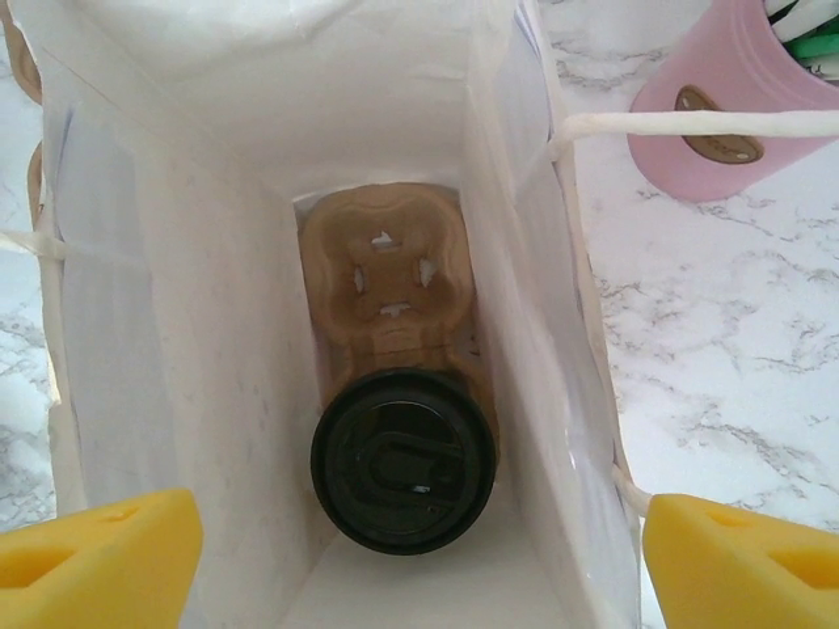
In this image, is the takeout coffee less than 8 cm from the tips of the fingers?
Answer: no
The gripper tips — how far from the white paper bag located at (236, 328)?
Answer: It's 15.0 cm.
What about the brown cardboard carrier, within 40 cm of the jaw tips?
Answer: yes
